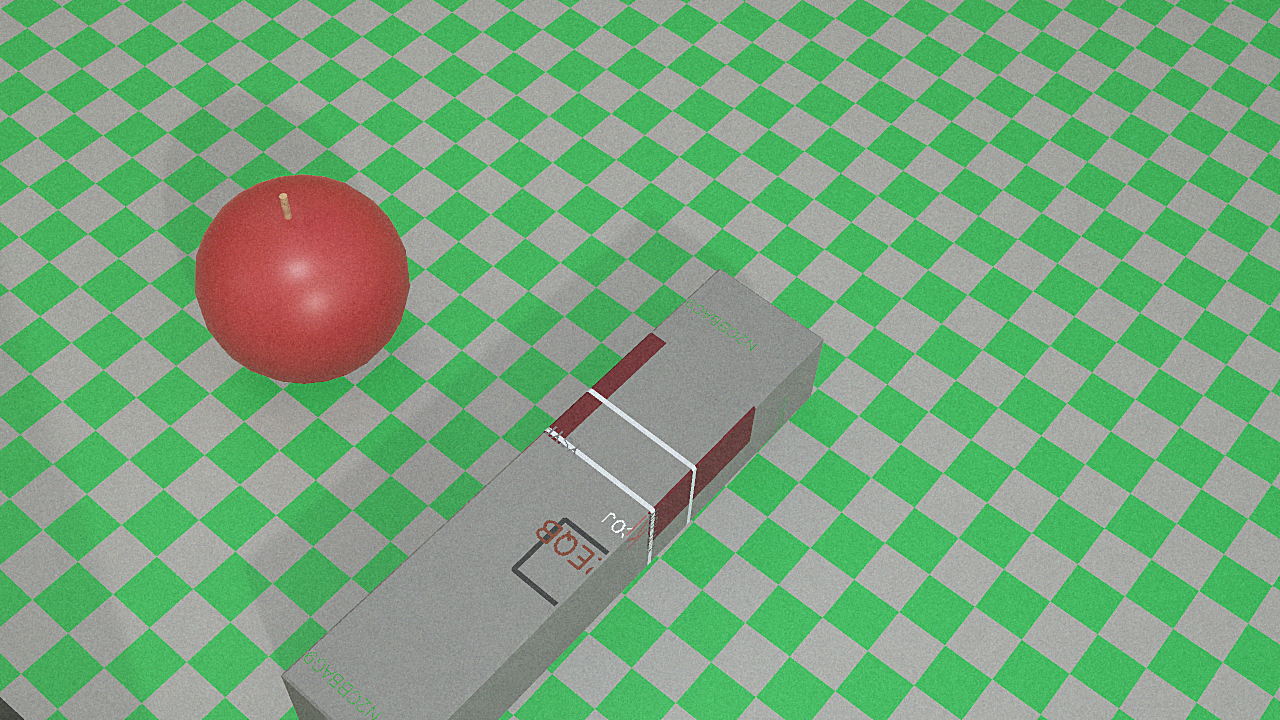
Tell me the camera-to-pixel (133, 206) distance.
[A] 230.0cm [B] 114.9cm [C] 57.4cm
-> C
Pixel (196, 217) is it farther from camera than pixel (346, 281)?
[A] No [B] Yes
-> B
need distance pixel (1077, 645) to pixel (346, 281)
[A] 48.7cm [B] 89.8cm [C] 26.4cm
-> C
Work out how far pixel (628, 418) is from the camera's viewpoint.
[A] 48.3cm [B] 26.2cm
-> A
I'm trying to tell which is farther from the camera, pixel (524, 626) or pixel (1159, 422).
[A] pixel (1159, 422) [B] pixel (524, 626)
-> A
